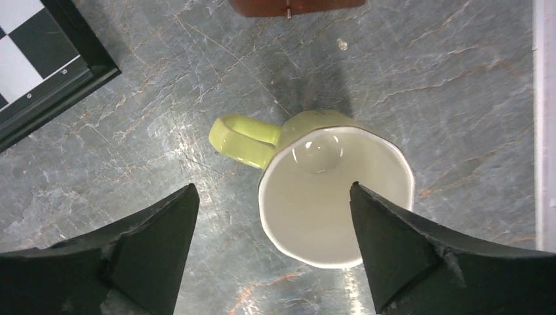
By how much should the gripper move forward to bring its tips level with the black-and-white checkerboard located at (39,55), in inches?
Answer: 4.1in or so.
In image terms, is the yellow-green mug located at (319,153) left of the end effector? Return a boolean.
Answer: False
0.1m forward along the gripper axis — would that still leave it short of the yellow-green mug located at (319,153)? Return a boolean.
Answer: False
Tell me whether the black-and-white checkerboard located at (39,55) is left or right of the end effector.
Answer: Left, no doubt.
